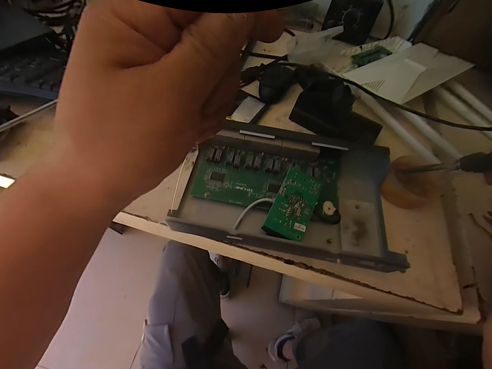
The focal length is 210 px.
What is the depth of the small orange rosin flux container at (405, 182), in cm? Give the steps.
Endpoints: (381, 184), (441, 184)
Actual size ≈ 8.8 cm
Size in the image = 441 - 381 = 60 px
Distance = focal length × actual size / size in the image = 210 × 8.8 / 60 = 30.8 cm
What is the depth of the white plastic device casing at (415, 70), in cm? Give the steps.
Endpoints: (343, 75), (472, 64)
Actual size ≈ 25.5 cm
Size in the image = √((472 - 343)² + (75 - 64)²) = 129 px
Distance = focal length × actual size / size in the image = 210 × 25.5 / 129 = 41.5 cm
